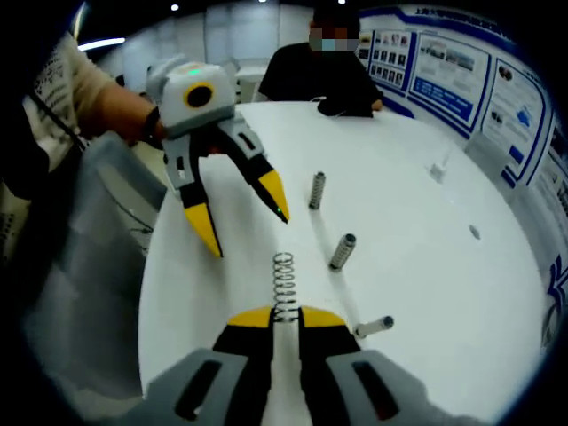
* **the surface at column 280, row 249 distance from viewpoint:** 217 mm.
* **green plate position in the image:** Can't see any green plate.
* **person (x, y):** column 323, row 70
